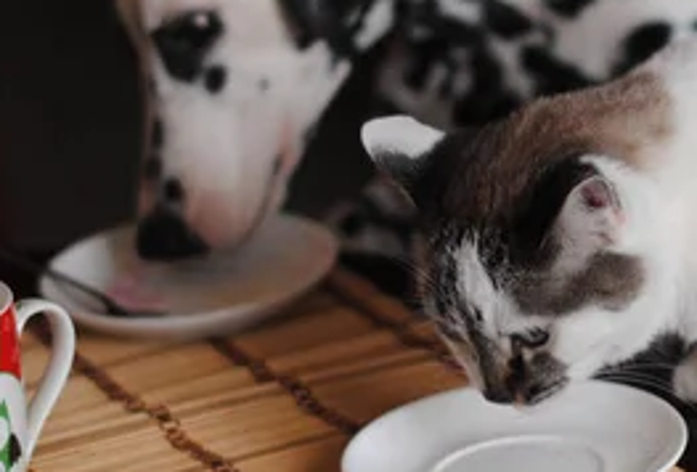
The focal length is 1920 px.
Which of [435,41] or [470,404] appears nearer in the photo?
[470,404]

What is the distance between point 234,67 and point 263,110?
38 mm

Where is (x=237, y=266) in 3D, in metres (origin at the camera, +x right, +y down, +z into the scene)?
(-0.08, 0.02, 1.32)

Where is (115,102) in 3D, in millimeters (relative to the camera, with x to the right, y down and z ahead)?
(-426, -246, 3559)

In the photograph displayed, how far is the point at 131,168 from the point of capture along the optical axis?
10.9ft

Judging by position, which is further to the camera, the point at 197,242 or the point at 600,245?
the point at 197,242

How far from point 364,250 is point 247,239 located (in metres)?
0.11

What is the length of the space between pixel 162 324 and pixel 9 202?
2.04 meters

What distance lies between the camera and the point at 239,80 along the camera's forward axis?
129cm

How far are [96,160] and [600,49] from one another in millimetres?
2146

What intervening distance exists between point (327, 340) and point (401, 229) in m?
0.23

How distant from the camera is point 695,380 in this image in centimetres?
109

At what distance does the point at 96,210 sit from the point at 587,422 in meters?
2.21

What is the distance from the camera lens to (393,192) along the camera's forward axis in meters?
1.43

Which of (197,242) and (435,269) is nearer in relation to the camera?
(435,269)

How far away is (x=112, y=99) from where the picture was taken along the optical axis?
357 centimetres

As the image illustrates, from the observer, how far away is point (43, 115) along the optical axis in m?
3.52

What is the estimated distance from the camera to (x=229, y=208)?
1.30 metres

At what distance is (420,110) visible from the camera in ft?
4.58

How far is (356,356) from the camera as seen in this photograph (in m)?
1.17

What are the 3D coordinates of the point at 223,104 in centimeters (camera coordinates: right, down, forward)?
(-8, -9, 130)
